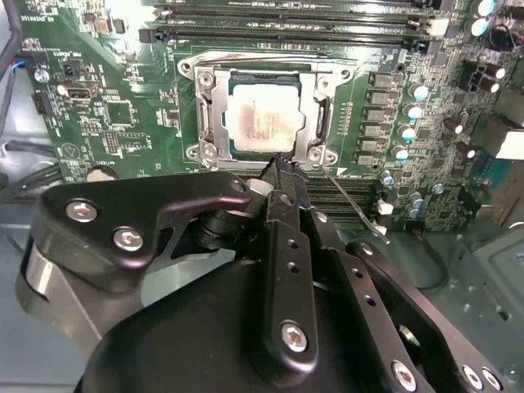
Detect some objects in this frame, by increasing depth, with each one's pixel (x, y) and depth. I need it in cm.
1. green motherboard: [394, 93]; 19.7 cm
2. black cable: [444, 280]; 21.4 cm
3. black cable: [47, 151]; 23.7 cm
4. black cable: [21, 199]; 26.0 cm

